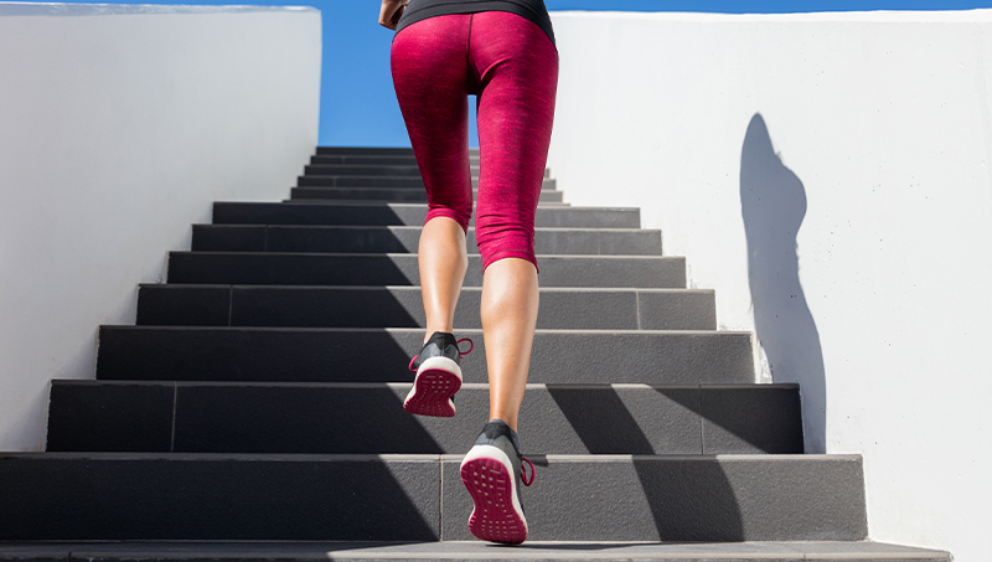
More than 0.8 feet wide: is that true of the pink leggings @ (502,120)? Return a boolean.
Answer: true
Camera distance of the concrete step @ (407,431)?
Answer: 8.0 feet
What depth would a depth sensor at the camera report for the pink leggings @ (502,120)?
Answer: 6.5 feet
